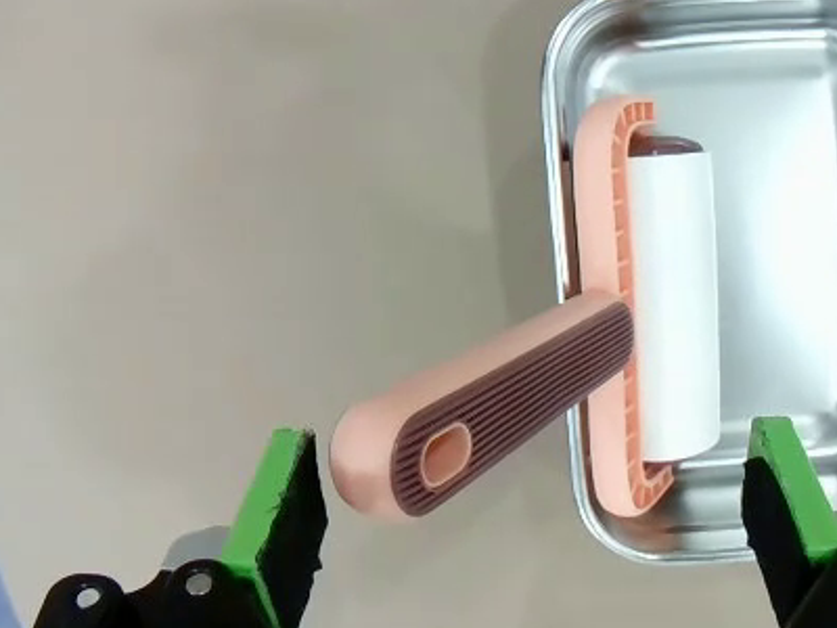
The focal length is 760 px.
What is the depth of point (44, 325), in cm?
31.2
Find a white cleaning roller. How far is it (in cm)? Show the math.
Location: (670, 172)
Endpoints: (668, 137), (684, 457)
Apparent size = √((684 - 668)² + (457 - 137)²) = 320 px
True size ≈ 10.3 cm
Distance from the camera = focal length × true size / apparent size = 760 × 10.3 / 320 = 24.5 cm
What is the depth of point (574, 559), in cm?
29.5
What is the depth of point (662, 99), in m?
0.266
